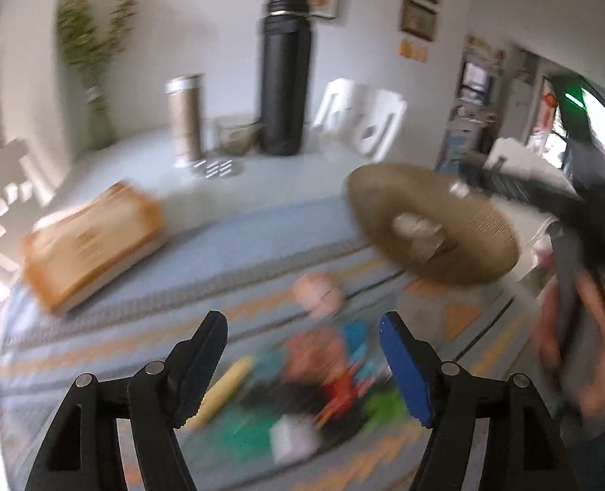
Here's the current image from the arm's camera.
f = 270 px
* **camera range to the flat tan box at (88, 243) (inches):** 9
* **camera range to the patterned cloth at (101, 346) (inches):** 8
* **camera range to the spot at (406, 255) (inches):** 13
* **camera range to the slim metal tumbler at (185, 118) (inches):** 18
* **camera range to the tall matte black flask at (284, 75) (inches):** 17
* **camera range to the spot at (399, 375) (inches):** 3
